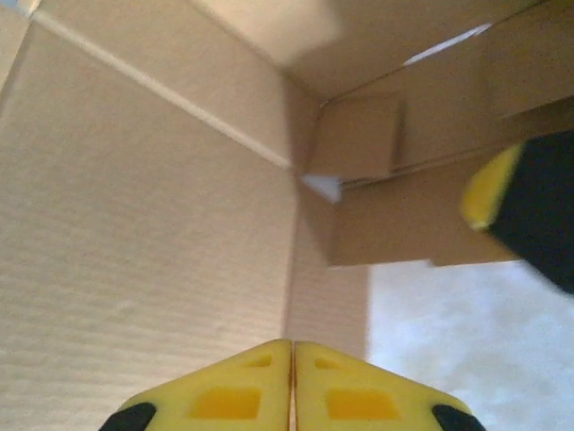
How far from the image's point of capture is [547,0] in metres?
0.174

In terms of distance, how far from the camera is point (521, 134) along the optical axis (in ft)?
0.571

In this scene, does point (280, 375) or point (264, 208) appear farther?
point (264, 208)

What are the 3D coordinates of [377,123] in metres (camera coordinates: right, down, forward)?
(0.049, -0.049, 0.222)

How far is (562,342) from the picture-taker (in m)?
0.264

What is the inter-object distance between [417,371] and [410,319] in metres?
0.028

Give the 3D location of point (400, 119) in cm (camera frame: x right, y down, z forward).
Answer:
(5.9, -5.0, 21.8)

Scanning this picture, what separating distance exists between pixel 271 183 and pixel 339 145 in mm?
44

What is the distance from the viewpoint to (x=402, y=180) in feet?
0.701

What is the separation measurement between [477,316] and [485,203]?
0.405ft

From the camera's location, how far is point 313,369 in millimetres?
76

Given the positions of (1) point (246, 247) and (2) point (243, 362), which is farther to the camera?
(1) point (246, 247)

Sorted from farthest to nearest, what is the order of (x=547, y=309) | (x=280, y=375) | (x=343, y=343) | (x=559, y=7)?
1. (x=547, y=309)
2. (x=343, y=343)
3. (x=559, y=7)
4. (x=280, y=375)

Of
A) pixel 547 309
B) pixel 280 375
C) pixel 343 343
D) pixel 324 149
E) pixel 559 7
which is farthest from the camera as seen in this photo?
pixel 547 309

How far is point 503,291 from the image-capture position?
26.1 cm

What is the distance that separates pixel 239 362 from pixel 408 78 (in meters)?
0.189

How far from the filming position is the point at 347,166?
0.736 feet

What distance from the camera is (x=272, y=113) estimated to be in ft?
0.777

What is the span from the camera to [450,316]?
0.797 ft

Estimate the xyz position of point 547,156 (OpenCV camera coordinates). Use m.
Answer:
(0.088, -0.020, 0.139)

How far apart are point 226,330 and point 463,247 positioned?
0.113 m

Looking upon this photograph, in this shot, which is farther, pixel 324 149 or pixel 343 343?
pixel 324 149

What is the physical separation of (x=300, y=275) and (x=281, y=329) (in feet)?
0.097
